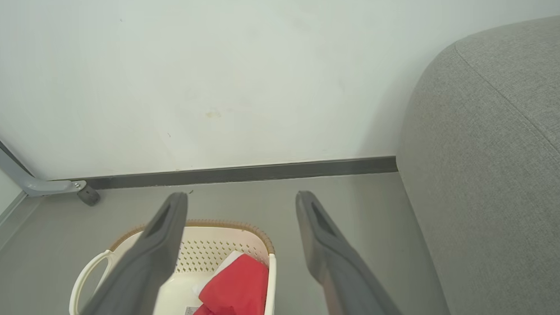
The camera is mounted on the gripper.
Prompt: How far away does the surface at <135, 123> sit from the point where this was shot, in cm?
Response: 63.1 centimetres

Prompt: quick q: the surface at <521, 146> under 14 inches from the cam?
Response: Yes

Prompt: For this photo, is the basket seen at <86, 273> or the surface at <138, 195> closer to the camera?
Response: The basket seen at <86, 273>

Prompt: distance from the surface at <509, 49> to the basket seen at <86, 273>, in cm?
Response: 63.8 centimetres

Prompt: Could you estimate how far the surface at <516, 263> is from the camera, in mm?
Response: 226 millimetres

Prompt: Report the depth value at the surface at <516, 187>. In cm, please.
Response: 24.3 centimetres

